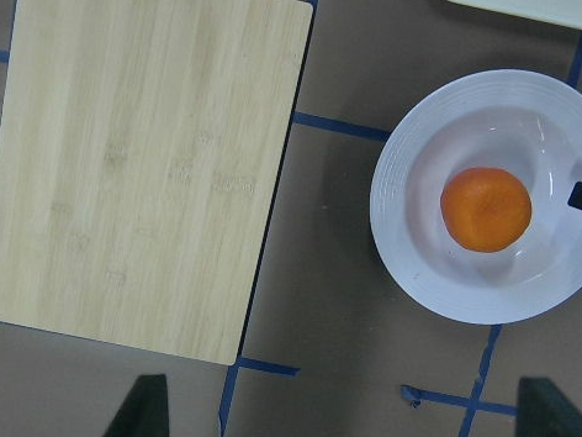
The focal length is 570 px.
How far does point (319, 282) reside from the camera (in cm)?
51.4

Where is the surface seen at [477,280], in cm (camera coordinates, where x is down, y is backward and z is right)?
(5.6, -51.4, 16.7)

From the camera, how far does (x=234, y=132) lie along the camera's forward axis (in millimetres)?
486

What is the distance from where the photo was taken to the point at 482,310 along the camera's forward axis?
20.13 inches

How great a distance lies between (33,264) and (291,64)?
0.278m

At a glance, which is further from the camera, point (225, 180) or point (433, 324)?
point (433, 324)

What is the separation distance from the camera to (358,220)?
51.0 cm

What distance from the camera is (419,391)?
0.529 meters

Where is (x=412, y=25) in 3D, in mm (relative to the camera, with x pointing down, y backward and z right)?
(-166, -490, 104)

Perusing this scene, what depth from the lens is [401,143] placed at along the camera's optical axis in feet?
1.521

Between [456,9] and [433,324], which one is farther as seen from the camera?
[433,324]

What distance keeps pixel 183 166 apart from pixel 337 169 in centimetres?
13.4

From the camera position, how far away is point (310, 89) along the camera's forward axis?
0.493 metres

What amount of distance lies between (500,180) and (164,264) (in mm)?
285

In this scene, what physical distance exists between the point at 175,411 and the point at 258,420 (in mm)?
75

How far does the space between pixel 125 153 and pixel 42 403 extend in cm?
23.4

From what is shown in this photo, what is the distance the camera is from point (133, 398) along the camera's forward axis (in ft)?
0.442

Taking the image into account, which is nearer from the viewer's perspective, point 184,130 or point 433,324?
point 184,130

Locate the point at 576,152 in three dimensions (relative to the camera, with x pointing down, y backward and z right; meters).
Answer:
(-0.055, -0.477, 0.237)

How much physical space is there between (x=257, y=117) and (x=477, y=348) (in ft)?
0.948

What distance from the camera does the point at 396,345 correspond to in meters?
0.523
